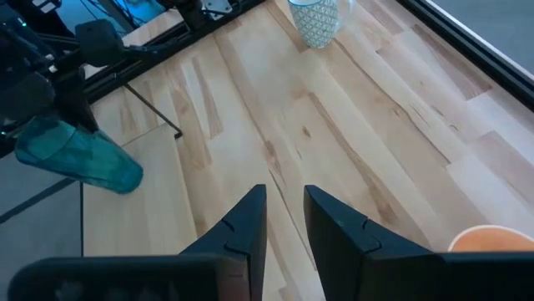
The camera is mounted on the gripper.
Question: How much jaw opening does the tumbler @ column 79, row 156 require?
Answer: 2.7 inches.

